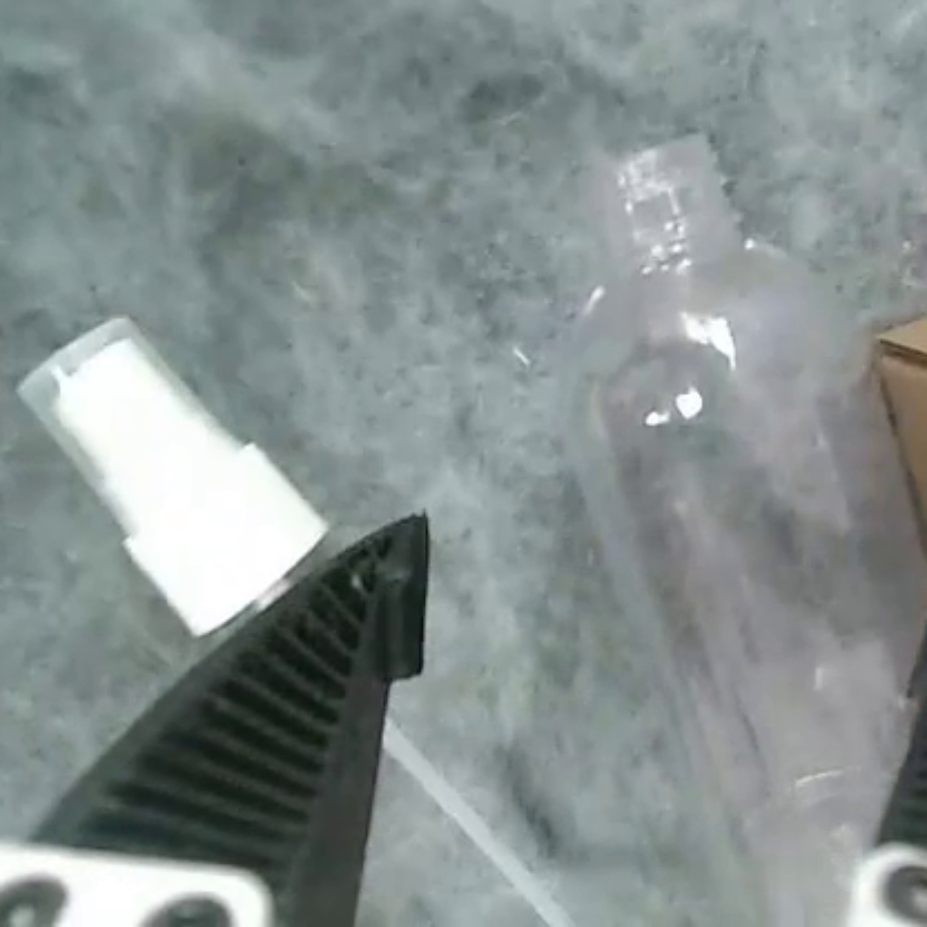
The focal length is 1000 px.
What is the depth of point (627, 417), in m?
0.16
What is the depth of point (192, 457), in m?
0.15
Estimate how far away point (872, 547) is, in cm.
16.5
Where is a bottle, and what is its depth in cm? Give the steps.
Pixel: (738, 460)
Edges: (612, 572), (906, 490)
Size in the image = sqrt((906 - 612)^2 + (572 - 490)^2) = 305 px
Actual size ≈ 5.0 cm
Distance = focal length * actual size / size in the image = 1000 * 5.0 / 305 = 16.4 cm
